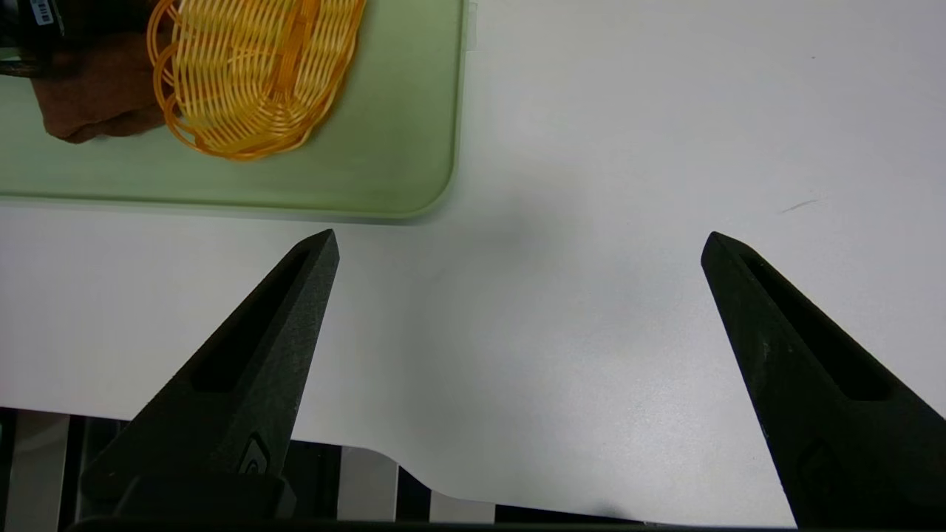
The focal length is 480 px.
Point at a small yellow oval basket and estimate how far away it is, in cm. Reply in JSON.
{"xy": [251, 67], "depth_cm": 29.9}
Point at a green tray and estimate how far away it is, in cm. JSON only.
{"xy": [369, 171], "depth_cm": 30.6}
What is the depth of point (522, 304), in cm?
29.2
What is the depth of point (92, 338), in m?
0.330
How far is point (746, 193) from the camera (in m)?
0.278
